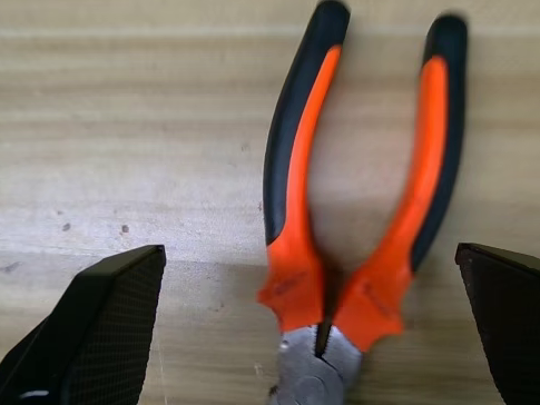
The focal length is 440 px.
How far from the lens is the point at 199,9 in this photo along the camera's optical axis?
14.5 centimetres

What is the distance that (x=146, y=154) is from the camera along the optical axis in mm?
142

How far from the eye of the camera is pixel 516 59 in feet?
0.44

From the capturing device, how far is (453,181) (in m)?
0.12

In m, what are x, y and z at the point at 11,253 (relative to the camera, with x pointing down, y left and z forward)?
(0.017, 0.085, 0.143)

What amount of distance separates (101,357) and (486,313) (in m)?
0.07

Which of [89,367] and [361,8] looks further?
[361,8]

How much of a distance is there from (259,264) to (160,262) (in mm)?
42

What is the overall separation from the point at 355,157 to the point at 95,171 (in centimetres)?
8.4

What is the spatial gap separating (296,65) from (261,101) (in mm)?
23

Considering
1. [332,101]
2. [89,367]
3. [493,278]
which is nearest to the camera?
[89,367]

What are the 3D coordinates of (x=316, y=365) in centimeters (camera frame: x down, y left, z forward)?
(4.4, -1.3, 11.6)

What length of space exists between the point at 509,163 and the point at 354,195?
0.155 feet

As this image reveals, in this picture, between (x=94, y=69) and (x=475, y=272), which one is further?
(x=94, y=69)

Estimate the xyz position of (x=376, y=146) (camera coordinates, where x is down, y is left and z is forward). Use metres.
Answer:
(-0.017, -0.032, 0.133)

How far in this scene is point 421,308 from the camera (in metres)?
0.13

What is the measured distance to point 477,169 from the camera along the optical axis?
131mm

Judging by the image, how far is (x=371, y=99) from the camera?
13.5 cm

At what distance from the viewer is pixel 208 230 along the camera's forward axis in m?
0.14

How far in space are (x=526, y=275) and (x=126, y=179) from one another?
11.4cm

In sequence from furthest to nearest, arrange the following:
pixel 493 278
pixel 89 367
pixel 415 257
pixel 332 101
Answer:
pixel 332 101
pixel 415 257
pixel 493 278
pixel 89 367

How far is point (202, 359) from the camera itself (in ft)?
0.44
